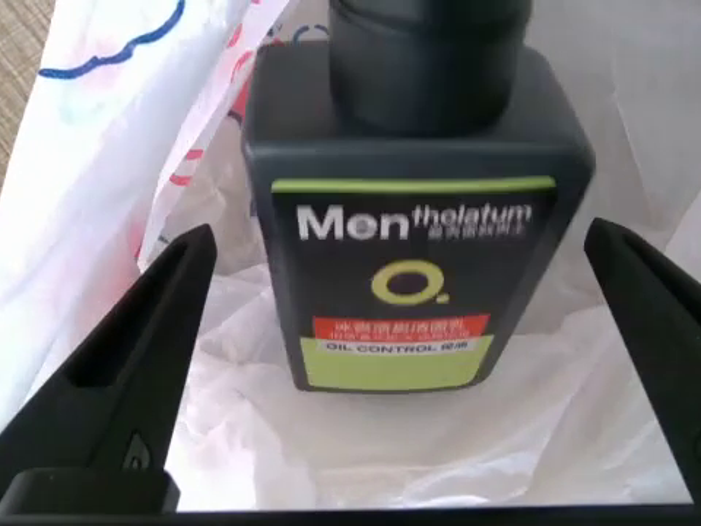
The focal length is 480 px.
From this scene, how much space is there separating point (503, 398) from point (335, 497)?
0.072m

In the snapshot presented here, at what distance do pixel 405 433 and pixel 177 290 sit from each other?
0.110 meters

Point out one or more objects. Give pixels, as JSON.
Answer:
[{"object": "bottle", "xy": [414, 249]}]

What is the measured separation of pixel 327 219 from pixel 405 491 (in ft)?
0.434

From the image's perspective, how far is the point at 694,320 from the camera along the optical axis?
0.083 m

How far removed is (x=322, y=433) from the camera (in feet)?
0.567

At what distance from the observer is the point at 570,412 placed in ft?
0.568

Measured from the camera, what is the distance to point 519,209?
80 mm

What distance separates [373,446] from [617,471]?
0.093m

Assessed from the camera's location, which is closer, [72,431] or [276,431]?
[72,431]

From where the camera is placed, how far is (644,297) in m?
0.094

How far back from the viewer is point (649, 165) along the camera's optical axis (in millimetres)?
147

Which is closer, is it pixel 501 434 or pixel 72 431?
pixel 72 431

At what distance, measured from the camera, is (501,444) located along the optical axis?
173 millimetres

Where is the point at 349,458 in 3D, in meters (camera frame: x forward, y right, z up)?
(0.174, -0.001, -0.073)

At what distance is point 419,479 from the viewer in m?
0.173

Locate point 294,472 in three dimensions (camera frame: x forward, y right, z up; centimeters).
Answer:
(17.2, -2.1, -7.7)
